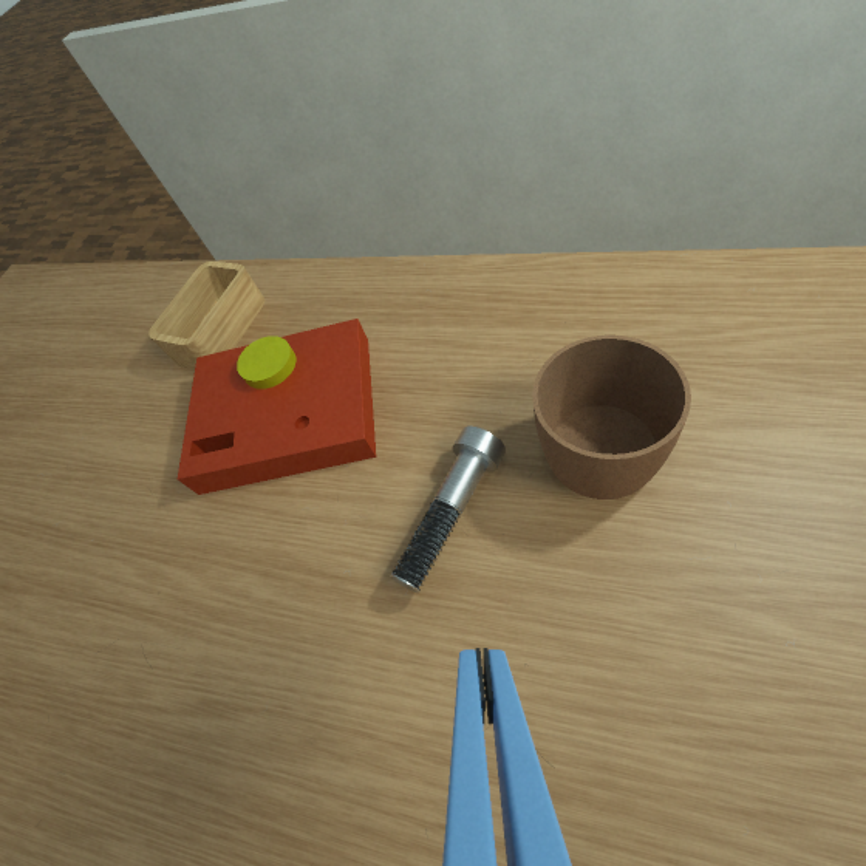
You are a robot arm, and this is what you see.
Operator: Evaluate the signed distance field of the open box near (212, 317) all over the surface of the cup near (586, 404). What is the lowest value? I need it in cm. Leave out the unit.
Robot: 27.1
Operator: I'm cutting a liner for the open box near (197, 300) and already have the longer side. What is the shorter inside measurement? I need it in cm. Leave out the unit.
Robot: 3.9
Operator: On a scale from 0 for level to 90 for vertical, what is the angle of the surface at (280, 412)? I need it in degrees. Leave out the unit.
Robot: 0
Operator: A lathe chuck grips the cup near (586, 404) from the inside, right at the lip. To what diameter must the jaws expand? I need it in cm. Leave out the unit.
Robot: 7.4
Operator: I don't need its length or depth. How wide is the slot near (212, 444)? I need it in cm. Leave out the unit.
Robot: 1.3
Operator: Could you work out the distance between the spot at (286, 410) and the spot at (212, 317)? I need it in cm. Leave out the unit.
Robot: 11.9
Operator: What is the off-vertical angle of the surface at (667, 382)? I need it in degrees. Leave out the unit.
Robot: 2
